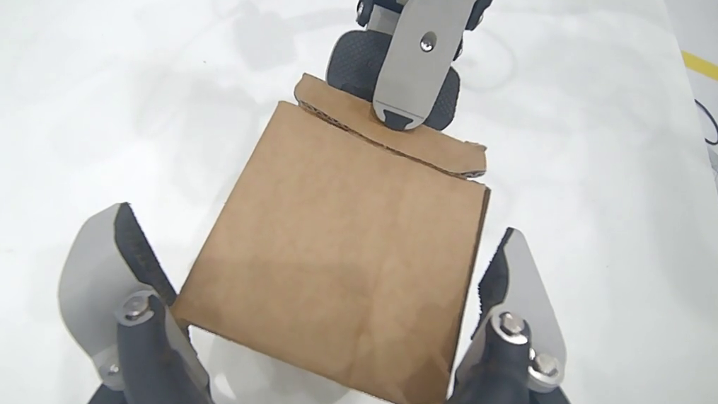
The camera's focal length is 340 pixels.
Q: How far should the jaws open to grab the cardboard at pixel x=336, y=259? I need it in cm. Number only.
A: 8.2
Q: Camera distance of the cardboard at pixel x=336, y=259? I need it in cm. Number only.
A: 10.7
